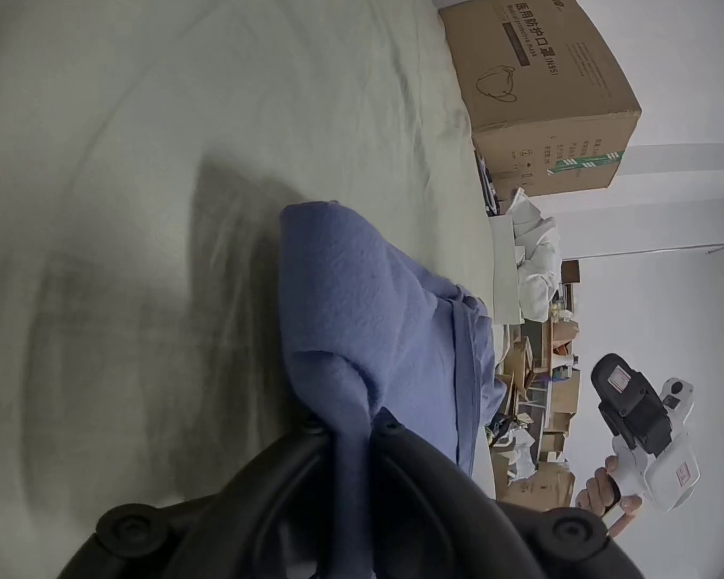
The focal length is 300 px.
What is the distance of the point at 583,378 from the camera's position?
7.517 feet

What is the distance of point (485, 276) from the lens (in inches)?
23.64

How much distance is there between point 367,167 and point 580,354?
3.060 metres

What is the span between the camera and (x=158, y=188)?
2.82 inches

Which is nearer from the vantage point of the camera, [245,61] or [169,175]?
[169,175]

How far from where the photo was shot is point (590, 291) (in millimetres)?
2358

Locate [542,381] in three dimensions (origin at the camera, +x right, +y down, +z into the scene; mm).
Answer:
(1561, 808, 2251)

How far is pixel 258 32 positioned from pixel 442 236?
10.29 inches

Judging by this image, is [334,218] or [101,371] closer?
[101,371]

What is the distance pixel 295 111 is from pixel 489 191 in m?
0.719

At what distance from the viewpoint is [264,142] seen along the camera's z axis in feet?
0.355

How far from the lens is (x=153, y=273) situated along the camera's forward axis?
0.071 m

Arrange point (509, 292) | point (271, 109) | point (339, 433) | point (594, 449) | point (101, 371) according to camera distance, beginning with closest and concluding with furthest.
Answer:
point (101, 371) < point (339, 433) < point (271, 109) < point (509, 292) < point (594, 449)

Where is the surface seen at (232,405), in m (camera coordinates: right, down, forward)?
(-0.044, 0.040, 0.092)

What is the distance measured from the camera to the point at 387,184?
0.668ft

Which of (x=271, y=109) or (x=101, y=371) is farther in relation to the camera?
(x=271, y=109)

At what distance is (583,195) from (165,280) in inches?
112.92

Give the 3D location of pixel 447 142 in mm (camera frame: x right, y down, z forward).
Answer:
(126, -212, 394)

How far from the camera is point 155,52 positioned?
62mm

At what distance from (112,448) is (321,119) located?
16.4 cm

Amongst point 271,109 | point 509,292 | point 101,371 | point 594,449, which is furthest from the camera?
point 594,449

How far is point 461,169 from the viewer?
0.458 m
